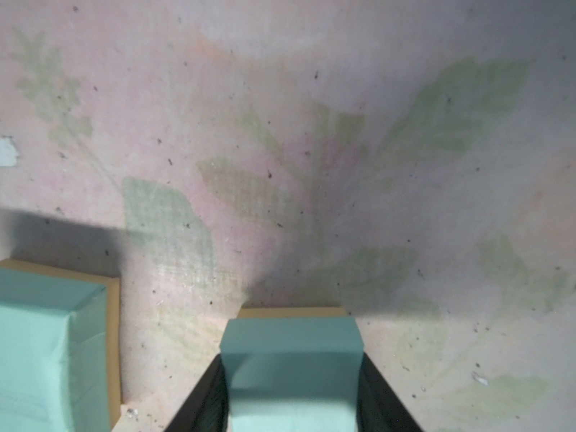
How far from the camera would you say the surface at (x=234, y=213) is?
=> Roughly 3.9 inches from the viewpoint.
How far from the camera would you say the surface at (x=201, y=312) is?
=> Roughly 4.4 inches from the viewpoint.
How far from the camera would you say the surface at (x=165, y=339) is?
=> Roughly 4.5 inches from the viewpoint.
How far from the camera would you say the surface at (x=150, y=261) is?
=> Roughly 4.1 inches from the viewpoint.
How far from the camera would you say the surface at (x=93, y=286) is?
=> Roughly 3.6 inches from the viewpoint.
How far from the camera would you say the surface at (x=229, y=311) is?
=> Roughly 4.4 inches from the viewpoint.
